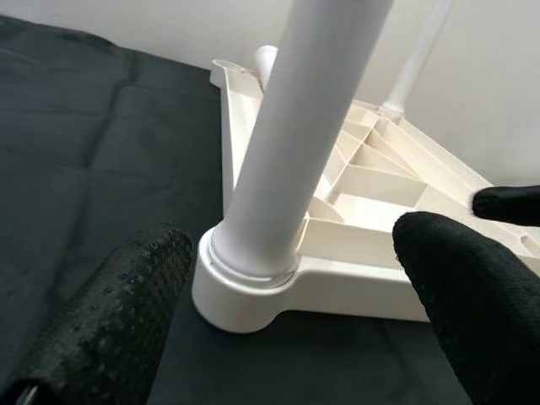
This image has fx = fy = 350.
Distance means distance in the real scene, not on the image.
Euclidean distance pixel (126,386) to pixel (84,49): 28.3 inches
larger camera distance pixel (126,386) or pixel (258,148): pixel (258,148)
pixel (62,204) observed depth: 10.4 inches
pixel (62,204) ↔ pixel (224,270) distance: 6.2 inches
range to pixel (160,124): 17.7 inches
